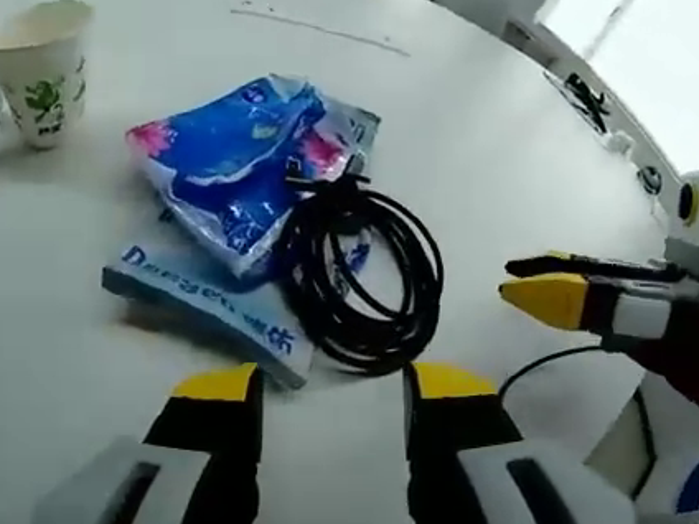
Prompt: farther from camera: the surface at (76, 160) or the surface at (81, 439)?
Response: surface at (76, 160)

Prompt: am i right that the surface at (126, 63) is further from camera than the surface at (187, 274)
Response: yes

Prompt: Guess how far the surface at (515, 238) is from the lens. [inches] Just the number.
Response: 12.6

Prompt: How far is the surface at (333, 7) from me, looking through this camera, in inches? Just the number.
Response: 18.3

